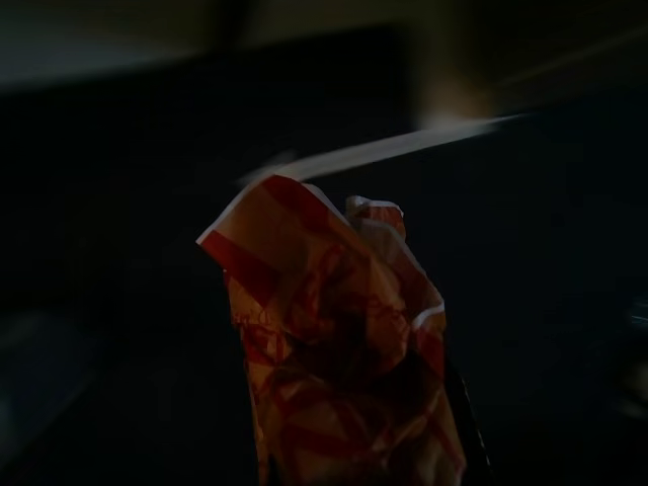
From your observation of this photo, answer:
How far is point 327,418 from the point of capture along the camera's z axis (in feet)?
0.21

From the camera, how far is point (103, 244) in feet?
1.89

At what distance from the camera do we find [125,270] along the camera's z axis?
1.916 ft

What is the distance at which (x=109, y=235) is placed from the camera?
57.8 cm

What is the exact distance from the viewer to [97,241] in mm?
574

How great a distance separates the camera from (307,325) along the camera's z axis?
0.07 metres

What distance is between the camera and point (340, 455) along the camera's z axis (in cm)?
6.1
